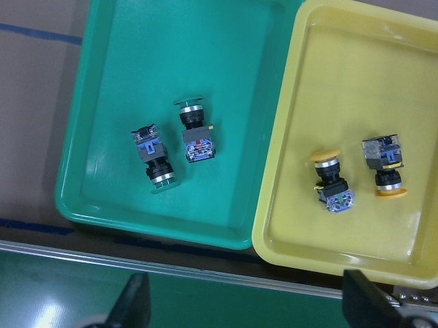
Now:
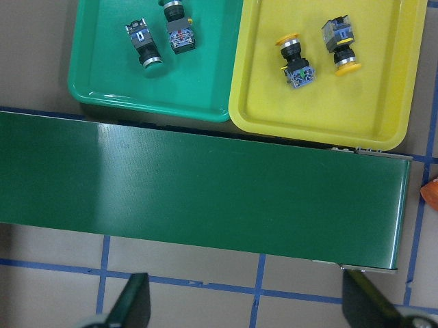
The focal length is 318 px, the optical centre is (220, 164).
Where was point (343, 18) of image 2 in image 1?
[391, 137]
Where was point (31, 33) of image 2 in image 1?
[10, 126]
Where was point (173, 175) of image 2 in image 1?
out of view
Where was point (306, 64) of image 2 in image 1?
[346, 187]
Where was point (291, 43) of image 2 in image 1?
[329, 164]
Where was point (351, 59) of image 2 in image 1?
[397, 185]
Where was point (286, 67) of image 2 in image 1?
[321, 187]
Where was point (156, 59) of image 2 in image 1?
[168, 175]
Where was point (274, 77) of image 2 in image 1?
[304, 193]
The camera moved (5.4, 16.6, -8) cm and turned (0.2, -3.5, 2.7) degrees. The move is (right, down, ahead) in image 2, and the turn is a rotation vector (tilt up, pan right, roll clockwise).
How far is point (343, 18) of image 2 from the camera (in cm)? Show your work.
In image 1: (391, 137)
Lens distortion: small
Corrected for the turn = (391, 137) rotated by (-0.2, 3.5, -2.7) degrees = (415, 128)
Shift in y = 128 - 18 = 110 px
Pixels from centre = 128 - 164 = -36 px
Depth = (focal length * move down - pixels from centre * move ahead) / shift = (318 * 16.6 - (-36) * (-8)) / 110 = (5278.8 - 288) / 110 = 4990.8 / 110 = 45.4 cm
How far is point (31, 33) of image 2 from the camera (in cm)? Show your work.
In image 1: (10, 126)
Lens distortion: small
Corrected for the turn = (10, 126) rotated by (-0.2, 3.5, -2.7) degrees = (35, 138)
Shift in y = 138 - 33 = 105 px
Pixels from centre = 138 - 164 = -26 px
Depth = (focal length * move down - pixels from centre * move ahead) / shift = (318 * 16.6 - (-26) * (-8)) / 105 = (5278.8 - 208) / 105 = 5070.8 / 105 = 48.3 cm
